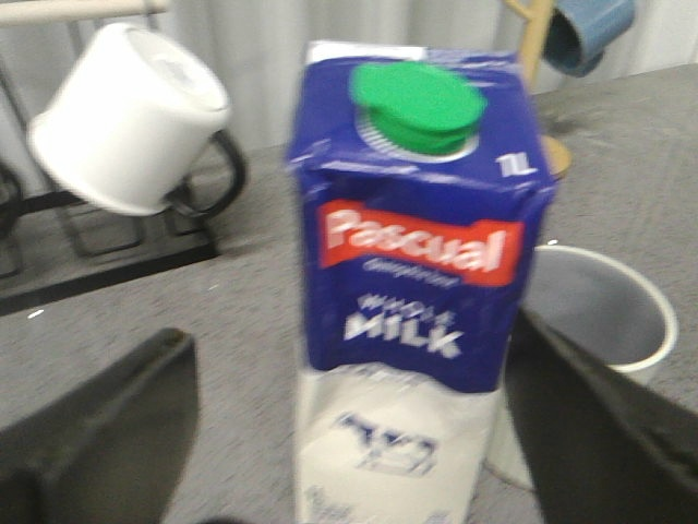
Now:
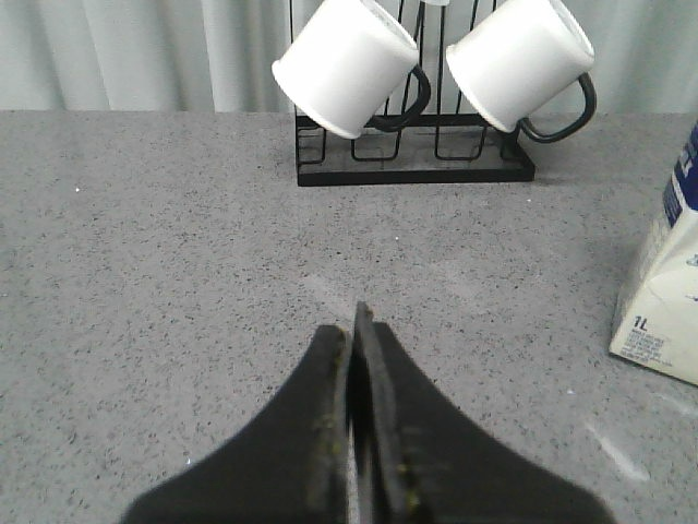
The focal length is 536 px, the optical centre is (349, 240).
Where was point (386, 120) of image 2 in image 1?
out of view
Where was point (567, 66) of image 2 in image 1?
[184, 127]
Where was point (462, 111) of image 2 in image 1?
hidden
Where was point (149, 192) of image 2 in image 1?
out of view
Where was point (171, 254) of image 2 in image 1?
out of view
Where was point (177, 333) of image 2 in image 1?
out of view
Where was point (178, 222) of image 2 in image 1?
out of view
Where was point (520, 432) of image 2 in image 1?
out of view
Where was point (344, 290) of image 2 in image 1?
out of view
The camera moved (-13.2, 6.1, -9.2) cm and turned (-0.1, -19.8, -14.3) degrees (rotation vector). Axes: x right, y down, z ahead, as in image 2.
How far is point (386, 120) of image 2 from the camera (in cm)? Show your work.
In image 1: out of view, so can't triangulate
Depth by eye ≈ 48.7 cm
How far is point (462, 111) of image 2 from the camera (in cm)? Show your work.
In image 1: hidden, so can't triangulate
Depth by eye ≈ 61.0 cm
